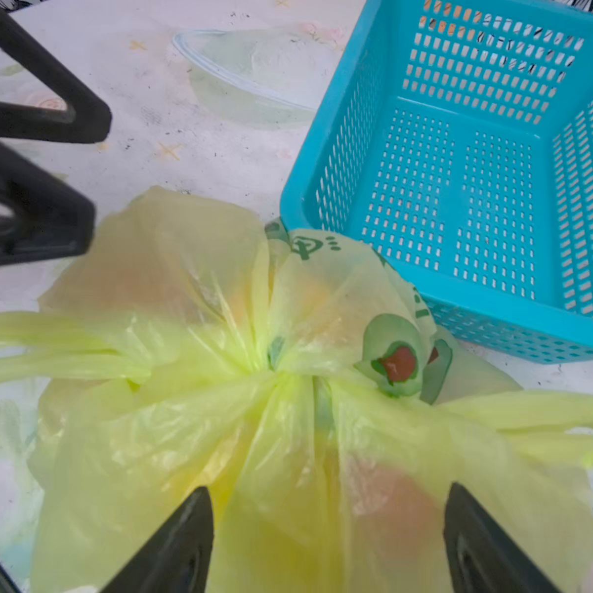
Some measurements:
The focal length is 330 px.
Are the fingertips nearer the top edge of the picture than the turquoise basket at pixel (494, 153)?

No.

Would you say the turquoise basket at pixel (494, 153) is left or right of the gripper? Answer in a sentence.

The answer is right.

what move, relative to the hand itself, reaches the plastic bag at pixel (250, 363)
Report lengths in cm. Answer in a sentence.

Move 2.5 cm to the left, 2.3 cm up and 3.2 cm forward.

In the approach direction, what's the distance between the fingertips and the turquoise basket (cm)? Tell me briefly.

Roughly 35.5 cm ahead of the tips.

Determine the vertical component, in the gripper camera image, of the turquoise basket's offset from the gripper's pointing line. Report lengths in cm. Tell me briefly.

7.0 cm up.

